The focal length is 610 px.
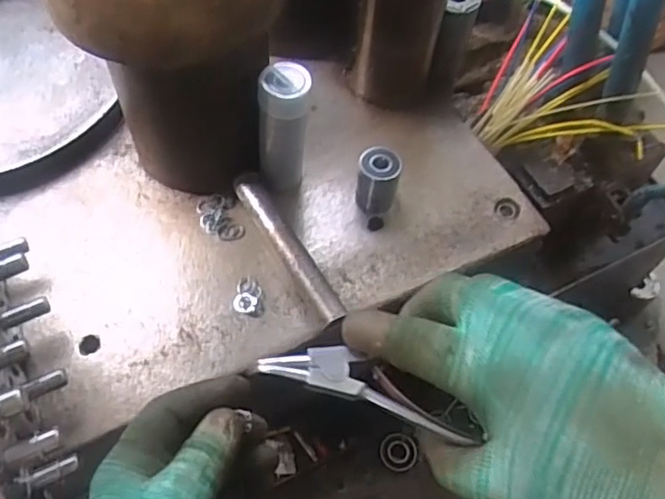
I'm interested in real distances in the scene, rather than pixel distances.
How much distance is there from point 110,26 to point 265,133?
14.9 cm

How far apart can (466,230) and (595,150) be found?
0.23 meters

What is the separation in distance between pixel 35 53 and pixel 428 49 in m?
0.34

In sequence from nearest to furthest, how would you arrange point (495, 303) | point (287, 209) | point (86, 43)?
point (495, 303) → point (86, 43) → point (287, 209)

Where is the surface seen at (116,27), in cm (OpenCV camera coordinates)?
(-11.4, -11.7, 31.6)

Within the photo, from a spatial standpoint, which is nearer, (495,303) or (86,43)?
(495,303)

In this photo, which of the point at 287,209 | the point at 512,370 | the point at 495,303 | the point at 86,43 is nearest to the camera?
the point at 512,370

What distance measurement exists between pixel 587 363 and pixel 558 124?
1.330 feet

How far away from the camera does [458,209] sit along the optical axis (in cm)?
48.5

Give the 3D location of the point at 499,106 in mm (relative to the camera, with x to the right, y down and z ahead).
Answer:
(163, -141, 615)

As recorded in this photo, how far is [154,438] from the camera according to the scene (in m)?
0.32

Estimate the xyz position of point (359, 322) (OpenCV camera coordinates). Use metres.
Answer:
(0.013, 0.037, 0.310)

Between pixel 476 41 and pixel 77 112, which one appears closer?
pixel 77 112

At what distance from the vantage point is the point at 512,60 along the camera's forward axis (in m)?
0.62

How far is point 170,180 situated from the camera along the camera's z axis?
475 millimetres

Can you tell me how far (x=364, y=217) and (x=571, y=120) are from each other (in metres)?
0.27

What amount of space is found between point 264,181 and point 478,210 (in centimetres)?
16.8

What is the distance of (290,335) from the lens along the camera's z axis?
42.0cm

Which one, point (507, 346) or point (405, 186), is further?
point (405, 186)

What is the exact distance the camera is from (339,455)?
2.608ft

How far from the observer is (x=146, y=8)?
0.998 feet

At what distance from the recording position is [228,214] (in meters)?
0.47

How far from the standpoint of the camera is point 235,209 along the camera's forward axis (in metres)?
0.47
